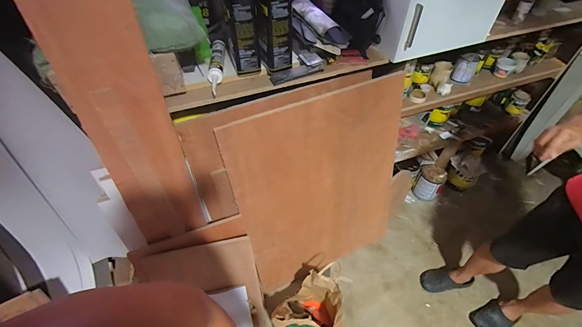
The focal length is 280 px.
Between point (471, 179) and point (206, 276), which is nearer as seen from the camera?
point (206, 276)

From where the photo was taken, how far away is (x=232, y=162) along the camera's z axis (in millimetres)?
1028

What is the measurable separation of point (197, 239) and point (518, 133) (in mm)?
2266

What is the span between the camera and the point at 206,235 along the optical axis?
1.115m

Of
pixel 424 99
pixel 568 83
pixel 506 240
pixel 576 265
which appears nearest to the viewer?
pixel 576 265

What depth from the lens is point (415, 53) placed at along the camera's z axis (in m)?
1.065

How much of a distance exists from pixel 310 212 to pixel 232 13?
0.893 metres

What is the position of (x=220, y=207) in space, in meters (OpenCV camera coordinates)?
(-0.284, 0.178, 1.146)

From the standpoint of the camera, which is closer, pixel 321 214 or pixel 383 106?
pixel 383 106

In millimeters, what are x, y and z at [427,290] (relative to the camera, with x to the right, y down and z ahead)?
(724, 676, 1507)

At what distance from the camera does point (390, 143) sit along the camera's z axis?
1281mm

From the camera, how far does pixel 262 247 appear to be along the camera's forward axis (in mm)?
1341

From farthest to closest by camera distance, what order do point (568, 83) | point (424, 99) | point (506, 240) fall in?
point (568, 83) > point (424, 99) > point (506, 240)

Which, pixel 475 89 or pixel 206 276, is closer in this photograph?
pixel 206 276

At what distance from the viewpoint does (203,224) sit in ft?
3.759

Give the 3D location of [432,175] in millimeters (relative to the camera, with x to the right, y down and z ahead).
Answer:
(917, 77, 1834)

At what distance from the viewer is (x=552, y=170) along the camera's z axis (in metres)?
1.995

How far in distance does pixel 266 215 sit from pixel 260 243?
167 millimetres

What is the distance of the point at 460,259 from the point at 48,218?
2211 mm

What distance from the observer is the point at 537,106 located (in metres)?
1.858

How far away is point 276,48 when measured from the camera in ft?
3.009

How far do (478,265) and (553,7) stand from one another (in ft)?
4.245

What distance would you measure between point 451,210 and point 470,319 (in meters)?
0.682
